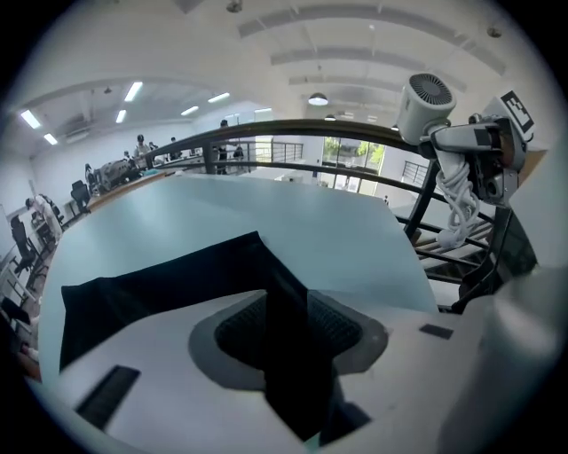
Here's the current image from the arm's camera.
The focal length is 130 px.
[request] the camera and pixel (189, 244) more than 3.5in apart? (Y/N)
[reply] Y.
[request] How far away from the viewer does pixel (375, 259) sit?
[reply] The depth is 183mm.
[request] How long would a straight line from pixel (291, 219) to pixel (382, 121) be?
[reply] 7022mm or so.
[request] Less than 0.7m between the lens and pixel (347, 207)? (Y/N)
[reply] Y.
